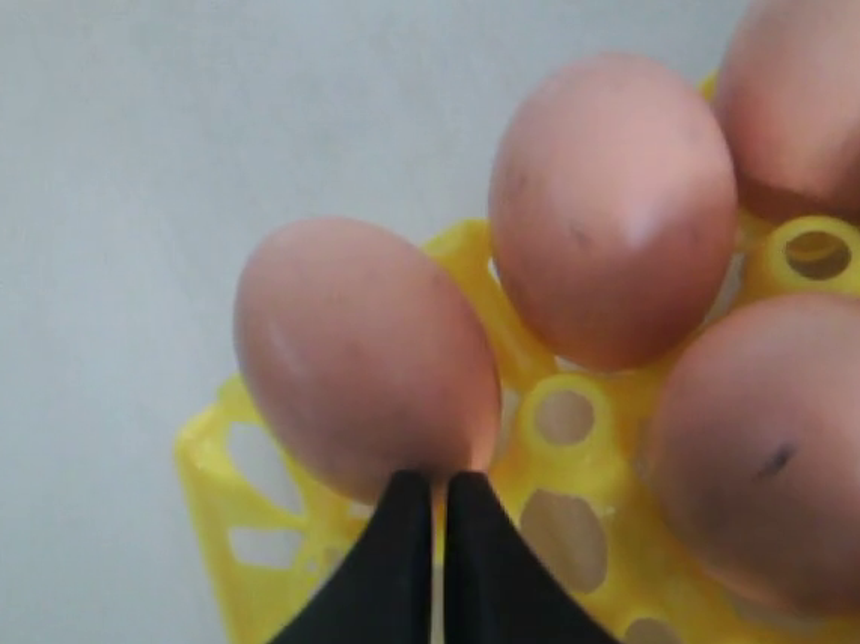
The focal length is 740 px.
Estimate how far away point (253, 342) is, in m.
0.12
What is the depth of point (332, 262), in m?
0.12
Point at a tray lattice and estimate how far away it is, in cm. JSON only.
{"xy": [222, 468], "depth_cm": 15.8}
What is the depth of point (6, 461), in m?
0.22
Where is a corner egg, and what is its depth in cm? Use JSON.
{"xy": [357, 346], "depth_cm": 11.1}
